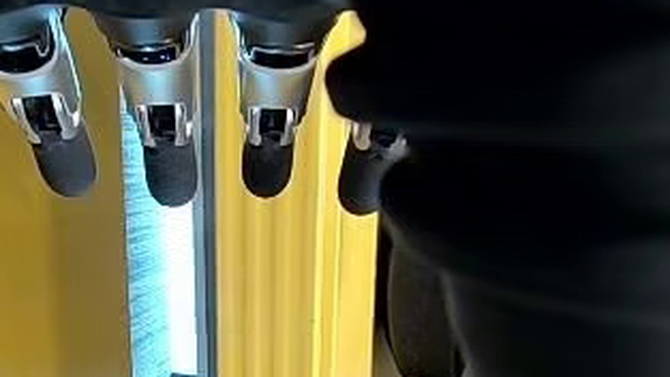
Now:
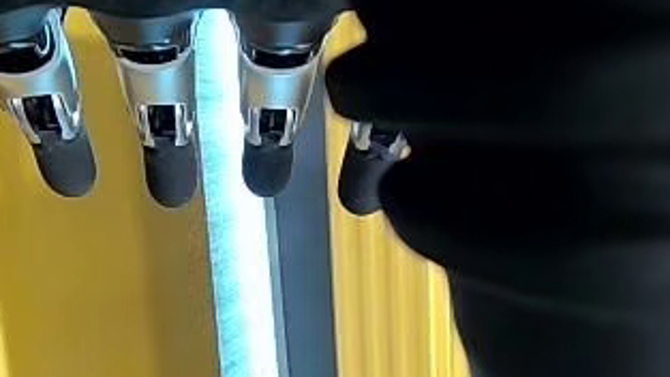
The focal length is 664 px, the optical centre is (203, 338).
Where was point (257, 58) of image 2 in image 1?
on the gripper
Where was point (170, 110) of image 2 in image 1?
on the gripper
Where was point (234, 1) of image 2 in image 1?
on the gripper
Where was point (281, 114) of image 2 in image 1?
on the gripper
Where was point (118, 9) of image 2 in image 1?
on the gripper
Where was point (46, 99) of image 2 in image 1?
on the gripper
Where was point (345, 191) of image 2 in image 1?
on the gripper
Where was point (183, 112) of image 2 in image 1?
on the gripper
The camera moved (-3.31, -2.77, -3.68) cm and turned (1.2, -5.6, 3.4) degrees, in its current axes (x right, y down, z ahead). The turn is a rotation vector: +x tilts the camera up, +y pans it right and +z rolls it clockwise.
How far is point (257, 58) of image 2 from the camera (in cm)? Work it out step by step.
Match in image 1: it moves with the camera, so can't triangulate
Depth by eye ~ 14.8 cm
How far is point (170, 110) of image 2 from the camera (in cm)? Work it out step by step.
Match in image 1: it moves with the camera, so can't triangulate
Depth by eye ~ 16.5 cm
